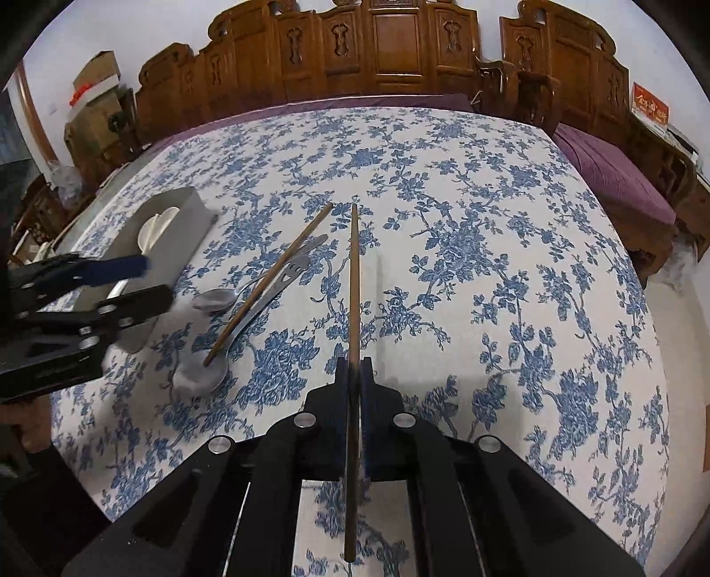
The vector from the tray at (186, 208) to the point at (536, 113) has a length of 88.6 cm.
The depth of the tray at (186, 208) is 25.6 cm.
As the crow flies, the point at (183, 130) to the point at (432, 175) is 171.2 cm.
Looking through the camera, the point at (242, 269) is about 25.4 cm away.
